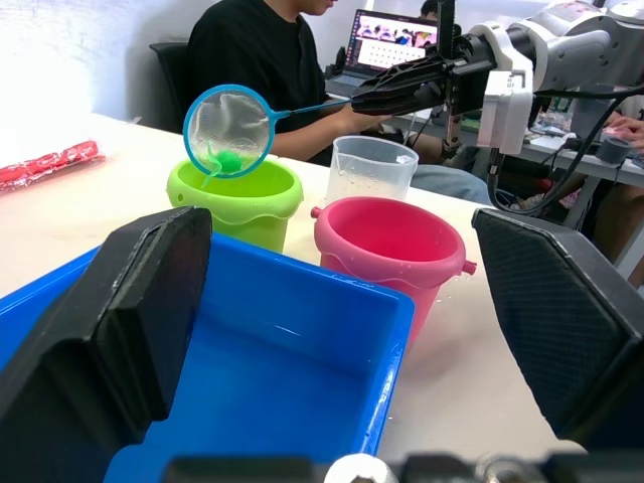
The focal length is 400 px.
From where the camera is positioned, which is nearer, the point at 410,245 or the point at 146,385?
the point at 146,385

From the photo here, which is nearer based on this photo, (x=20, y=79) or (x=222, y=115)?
(x=222, y=115)

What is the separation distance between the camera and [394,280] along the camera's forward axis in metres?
0.25

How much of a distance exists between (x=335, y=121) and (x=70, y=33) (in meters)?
0.50

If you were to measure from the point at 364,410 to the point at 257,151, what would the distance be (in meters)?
0.22

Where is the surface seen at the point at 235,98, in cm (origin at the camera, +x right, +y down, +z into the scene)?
(-6.7, -11.2, 30.8)

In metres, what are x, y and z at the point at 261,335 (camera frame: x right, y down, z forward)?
(-0.043, 0.068, 0.281)

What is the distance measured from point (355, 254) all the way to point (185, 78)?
0.78 metres

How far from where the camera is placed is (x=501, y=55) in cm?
27.5

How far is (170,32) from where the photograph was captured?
2.893 feet

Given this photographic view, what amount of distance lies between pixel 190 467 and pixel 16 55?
813 millimetres

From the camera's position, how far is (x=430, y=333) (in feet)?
1.08

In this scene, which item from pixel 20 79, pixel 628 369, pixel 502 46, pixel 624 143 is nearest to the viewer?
pixel 628 369

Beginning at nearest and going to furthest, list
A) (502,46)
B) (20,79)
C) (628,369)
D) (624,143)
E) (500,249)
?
1. (628,369)
2. (500,249)
3. (502,46)
4. (20,79)
5. (624,143)

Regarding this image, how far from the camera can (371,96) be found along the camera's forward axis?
32.1cm

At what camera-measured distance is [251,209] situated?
0.29 meters

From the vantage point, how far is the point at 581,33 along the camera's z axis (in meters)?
0.29

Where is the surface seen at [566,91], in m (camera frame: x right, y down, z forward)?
(0.194, -0.118, 0.306)

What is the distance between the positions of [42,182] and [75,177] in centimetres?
3.8

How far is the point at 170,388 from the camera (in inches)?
2.81

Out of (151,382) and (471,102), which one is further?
(471,102)

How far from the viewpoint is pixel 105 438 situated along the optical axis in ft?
0.20

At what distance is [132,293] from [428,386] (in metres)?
0.27
